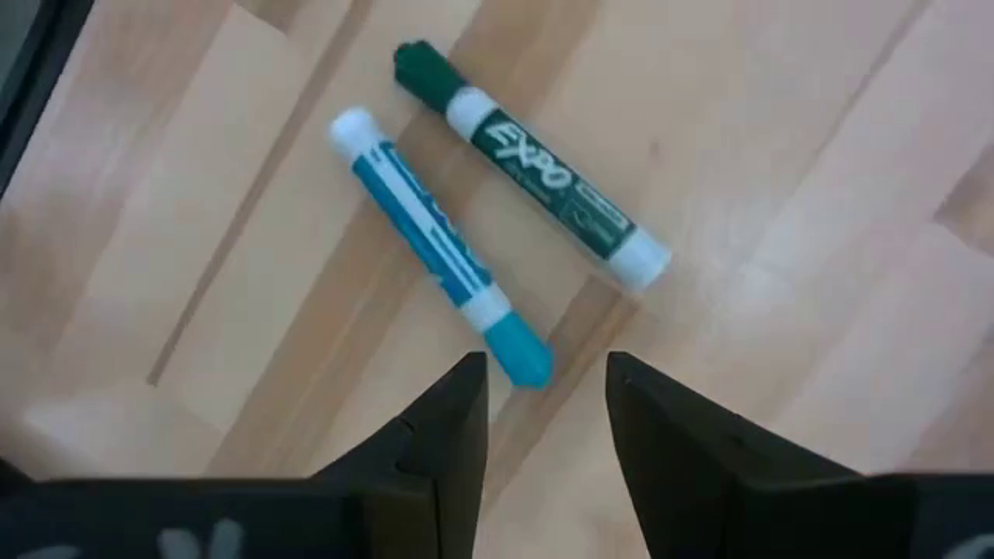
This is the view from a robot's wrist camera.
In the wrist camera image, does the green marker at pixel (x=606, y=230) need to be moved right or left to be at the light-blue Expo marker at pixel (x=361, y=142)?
Left
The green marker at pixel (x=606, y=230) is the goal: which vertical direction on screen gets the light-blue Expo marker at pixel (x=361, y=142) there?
Down
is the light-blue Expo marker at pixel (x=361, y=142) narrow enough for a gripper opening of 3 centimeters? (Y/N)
Y
